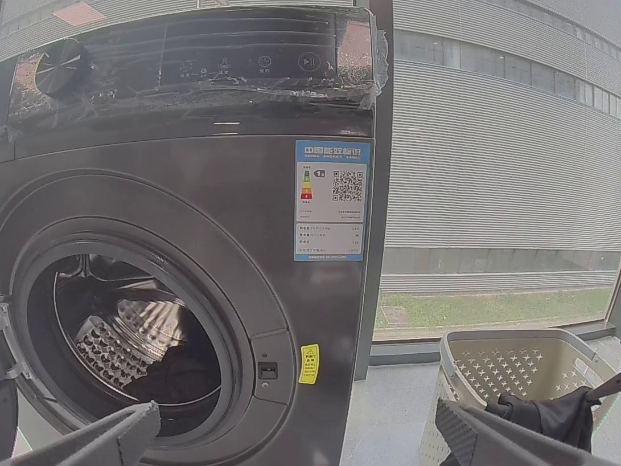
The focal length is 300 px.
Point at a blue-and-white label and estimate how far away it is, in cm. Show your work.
Location: (331, 171)
Edge pixels: (330, 259), (333, 140)
Apparent size = √((333 - 330)² + (259 - 140)²) = 119 px
Actual size ≈ 10.9 cm
Depth = focal length · actual size / apparent size = 300 · 10.9 / 119 = 27.5 cm
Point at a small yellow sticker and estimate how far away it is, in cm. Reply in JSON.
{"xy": [308, 371], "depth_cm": 32.2}
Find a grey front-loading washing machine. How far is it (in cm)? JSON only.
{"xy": [152, 192], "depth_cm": 26.3}
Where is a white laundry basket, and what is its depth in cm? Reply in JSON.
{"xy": [536, 365], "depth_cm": 59.6}
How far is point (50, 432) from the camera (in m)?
0.379
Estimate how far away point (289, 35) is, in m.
0.219
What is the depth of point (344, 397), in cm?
33.6
